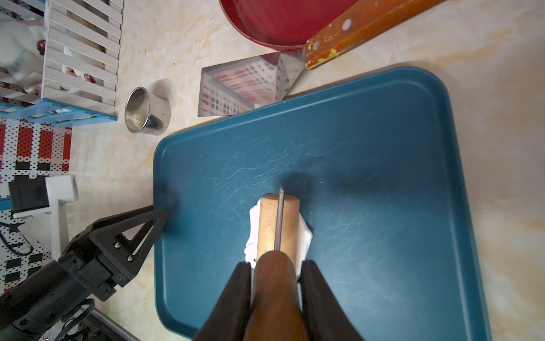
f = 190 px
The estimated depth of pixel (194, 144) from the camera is 0.26 meters.
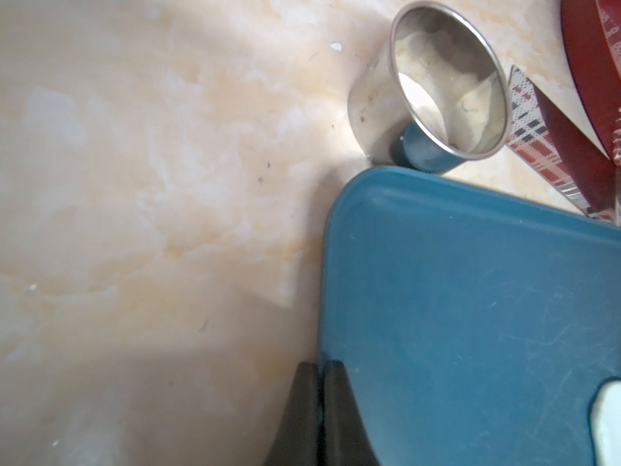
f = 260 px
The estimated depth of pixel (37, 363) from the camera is 0.08 meters.
